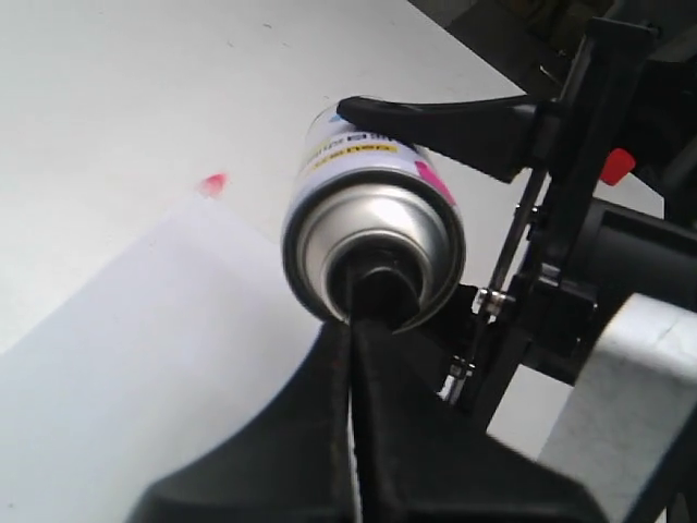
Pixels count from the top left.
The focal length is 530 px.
depth of the spot at column 538, row 425 (centimetres): 39.5
depth of the spot at column 121, row 26 (centimetres): 44.4
depth of the spot at column 399, row 145 (centimetres): 19.1
depth of the spot at column 283, row 450 (centimetres): 6.6
depth of the spot at column 264, row 68 (centimetres): 49.8
depth of the spot at column 583, row 175 (centimetres): 17.8
